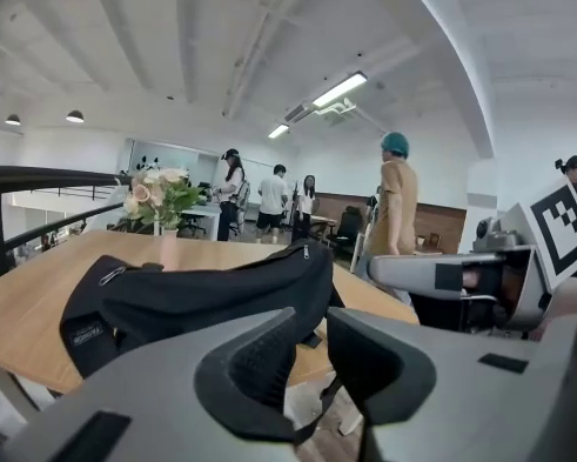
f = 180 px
[INFO] estimated 3D distance, the spot at pixel (x=353, y=321) to the spot at pixel (x=354, y=266) (meters): 3.06
[INFO] the spot at pixel (x=353, y=321) vs the spot at pixel (x=166, y=310) nearer: spot at pixel (x=353, y=321)
[INFO] depth reading for the spot at pixel (x=354, y=266) (meters): 2.89
[INFO] foreground pick, the spot at pixel (x=239, y=138) vs the spot at pixel (x=367, y=306): spot at pixel (x=367, y=306)
[INFO] the spot at pixel (x=330, y=191) distance from viewpoint (meters): 4.49
[INFO] distance camera to the spot at pixel (x=360, y=181) (meters): 3.67
